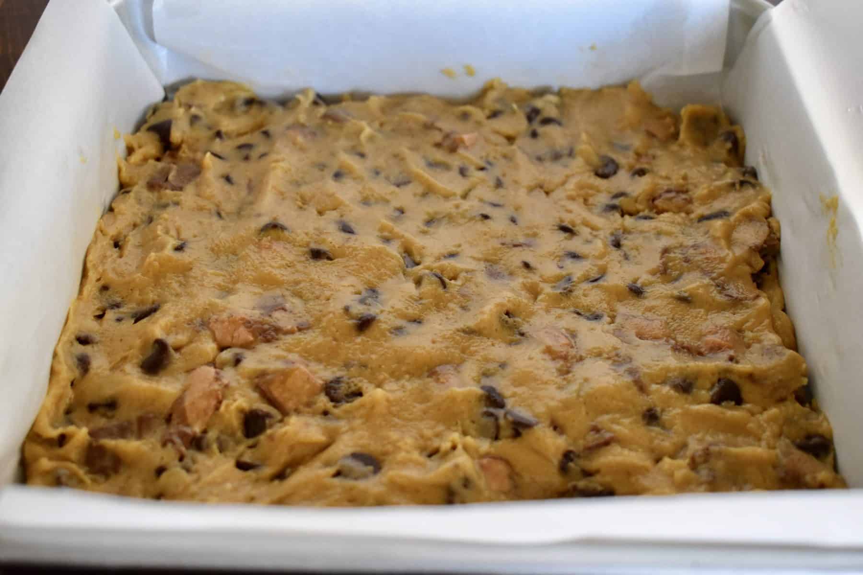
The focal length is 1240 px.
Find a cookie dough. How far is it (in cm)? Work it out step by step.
Position in the image: (429, 305)
Edge pixels: (73, 311), (779, 305)
Apparent span = √((779 − 73)² + (311 − 305)²) = 706 px
Actual span ≈ 20.5 cm
Distance from the camera = focal length × actual span ÷ apparent span = 1240 × 20.5 ÷ 706 = 36.0 cm
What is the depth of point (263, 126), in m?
0.43
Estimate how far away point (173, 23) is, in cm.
42.9
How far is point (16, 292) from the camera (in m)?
0.33
